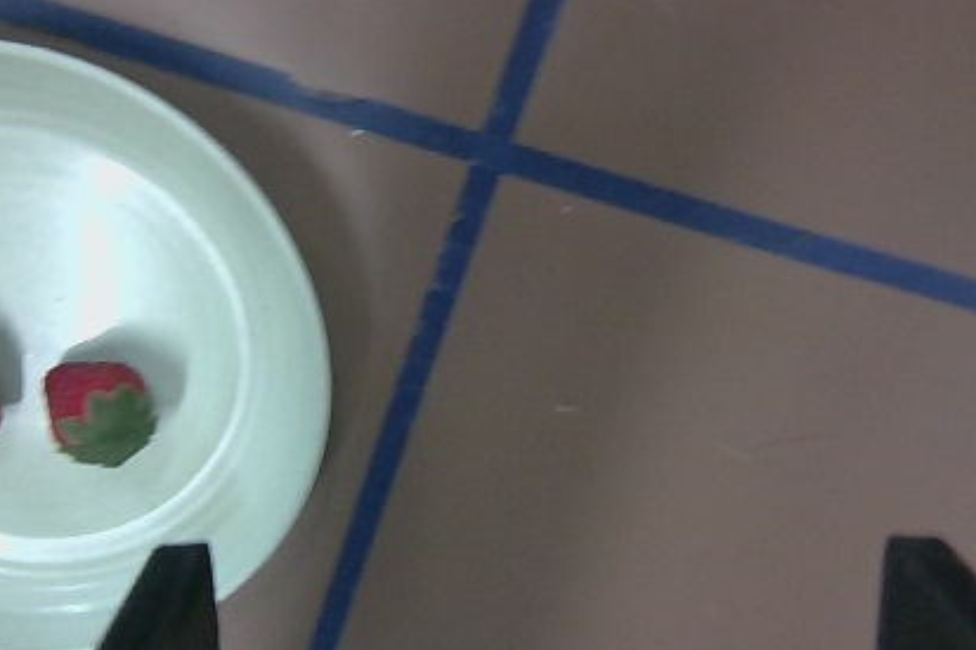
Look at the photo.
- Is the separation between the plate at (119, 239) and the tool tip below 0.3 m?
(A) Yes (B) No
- (A)
